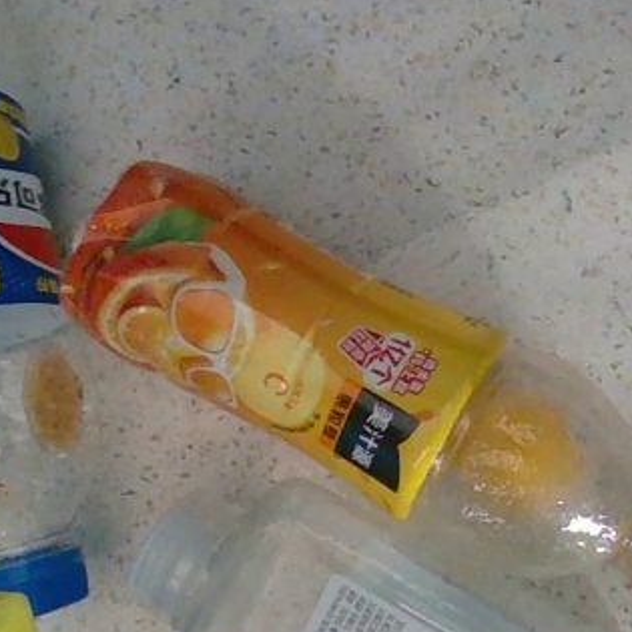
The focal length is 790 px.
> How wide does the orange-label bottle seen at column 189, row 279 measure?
5.3 centimeters
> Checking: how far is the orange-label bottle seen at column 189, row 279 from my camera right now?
22.0 centimeters
